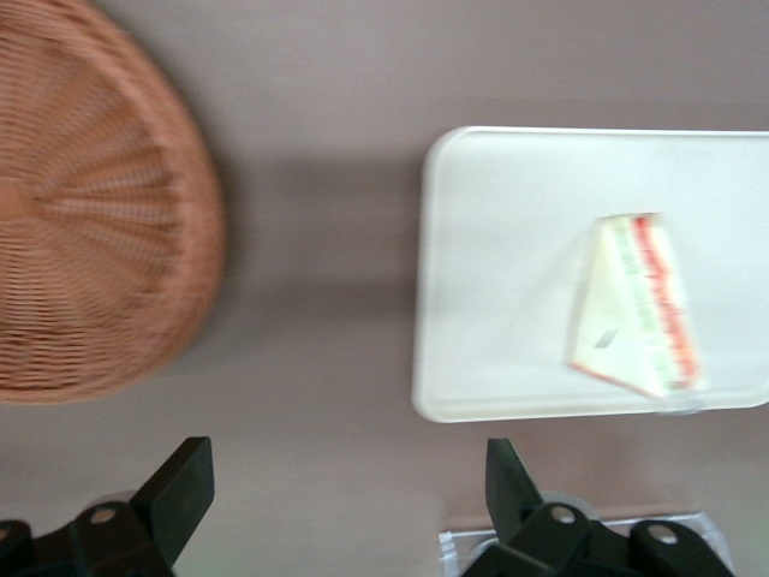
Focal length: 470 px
the sandwich at pixel (639, 307) long side (cm) = 14.2
the sandwich at pixel (639, 307) grip opening (cm) = 9.5
the tray at pixel (499, 271) depth value (cm) = 39.4
lens-to-sandwich at pixel (639, 307) distance (cm) = 34.9
